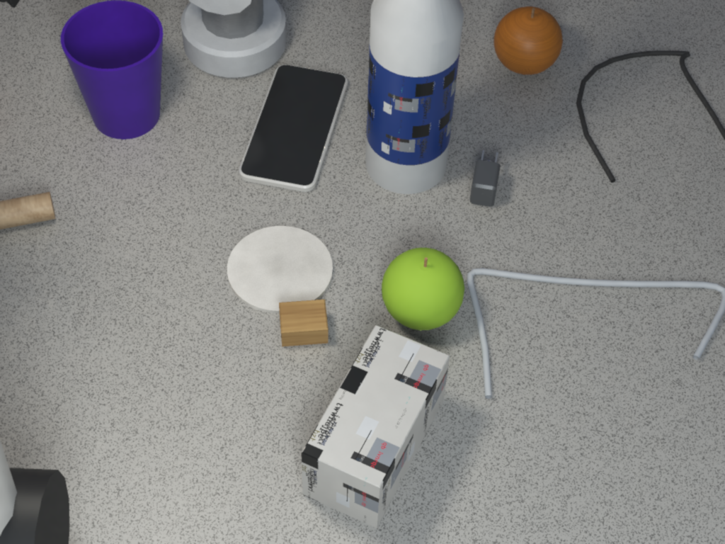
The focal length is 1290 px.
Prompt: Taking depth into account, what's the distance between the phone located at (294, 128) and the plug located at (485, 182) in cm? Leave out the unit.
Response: 19

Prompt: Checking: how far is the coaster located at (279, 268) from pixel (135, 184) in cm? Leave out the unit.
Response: 17

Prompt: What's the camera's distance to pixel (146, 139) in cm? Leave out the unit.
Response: 121

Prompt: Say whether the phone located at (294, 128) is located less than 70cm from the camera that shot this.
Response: no

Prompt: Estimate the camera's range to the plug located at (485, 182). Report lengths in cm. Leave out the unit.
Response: 115

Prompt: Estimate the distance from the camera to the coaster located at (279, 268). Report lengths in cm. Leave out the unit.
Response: 112

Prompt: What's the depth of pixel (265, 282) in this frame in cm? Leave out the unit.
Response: 111

